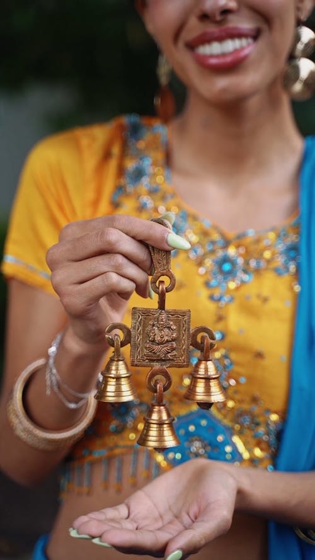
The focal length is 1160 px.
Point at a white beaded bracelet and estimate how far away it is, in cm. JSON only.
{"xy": [58, 382], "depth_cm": 98.5}
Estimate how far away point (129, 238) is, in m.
0.863
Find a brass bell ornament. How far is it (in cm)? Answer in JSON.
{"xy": [159, 354], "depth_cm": 85.7}
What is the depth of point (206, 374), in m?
0.863
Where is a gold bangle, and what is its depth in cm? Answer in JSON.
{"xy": [35, 430], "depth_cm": 99.9}
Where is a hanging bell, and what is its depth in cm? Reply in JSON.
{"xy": [158, 422], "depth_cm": 85.6}
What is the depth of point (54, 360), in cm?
98.4
